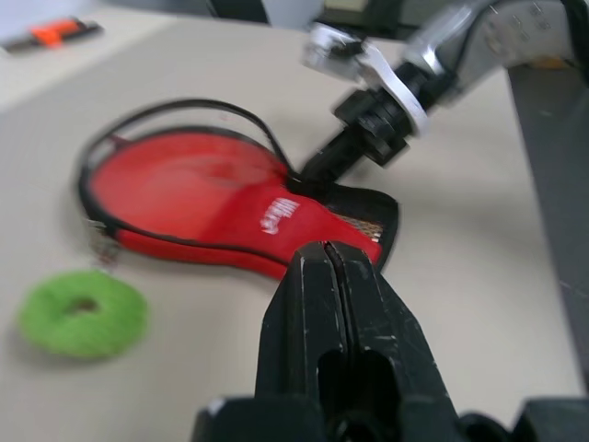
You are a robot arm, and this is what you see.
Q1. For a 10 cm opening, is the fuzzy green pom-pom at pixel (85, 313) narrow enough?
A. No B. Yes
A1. B

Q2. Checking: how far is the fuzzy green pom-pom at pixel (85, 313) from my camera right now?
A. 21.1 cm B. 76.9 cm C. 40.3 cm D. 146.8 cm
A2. A

